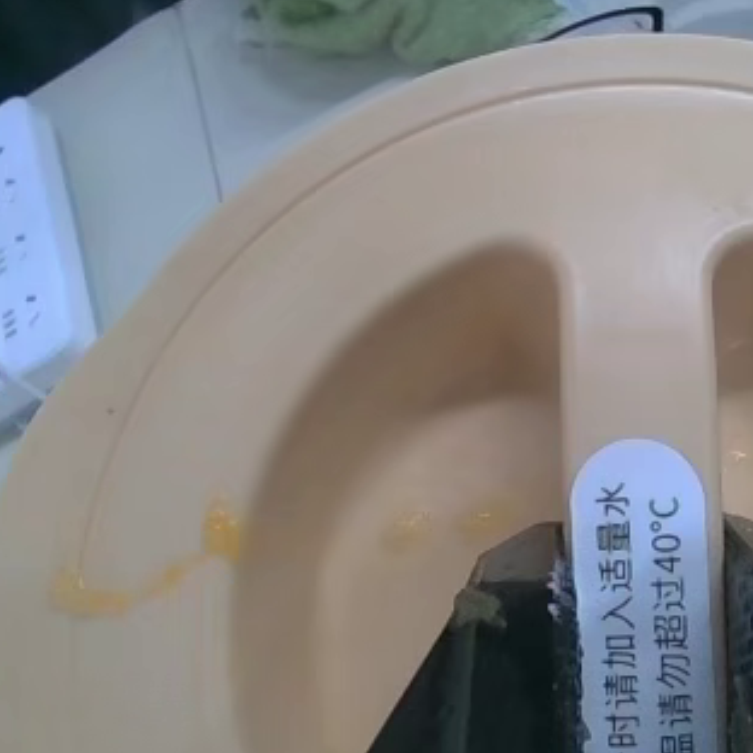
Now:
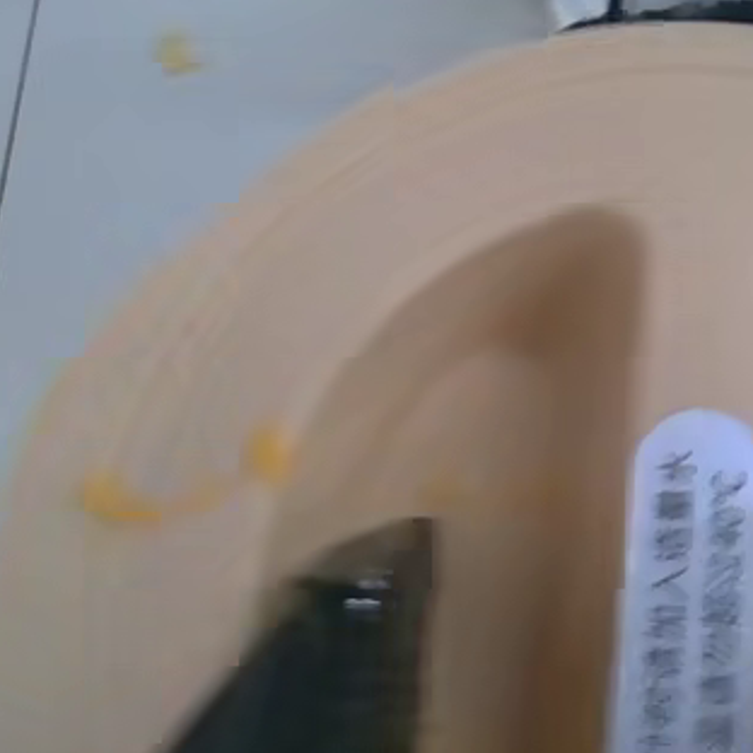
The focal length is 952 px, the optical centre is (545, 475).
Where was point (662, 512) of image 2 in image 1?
moved
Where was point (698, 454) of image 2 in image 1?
moved
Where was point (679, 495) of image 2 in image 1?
moved
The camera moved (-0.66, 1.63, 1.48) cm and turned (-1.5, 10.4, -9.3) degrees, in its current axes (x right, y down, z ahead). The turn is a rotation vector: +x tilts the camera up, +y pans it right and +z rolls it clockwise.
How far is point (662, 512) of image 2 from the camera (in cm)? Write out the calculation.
In image 1: it moved, so can't triangulate
Estimated depth ≈ 9.3 cm
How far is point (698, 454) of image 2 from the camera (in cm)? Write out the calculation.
In image 1: it moved, so can't triangulate
Estimated depth ≈ 9.5 cm
